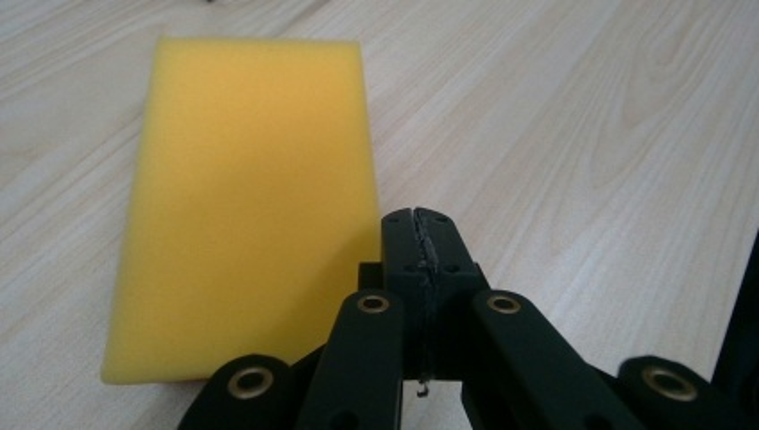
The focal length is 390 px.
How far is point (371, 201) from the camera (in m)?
0.112
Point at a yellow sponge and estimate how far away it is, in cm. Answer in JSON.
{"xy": [251, 235], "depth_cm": 11.6}
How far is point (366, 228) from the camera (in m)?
0.103
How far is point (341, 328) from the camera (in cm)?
6.5
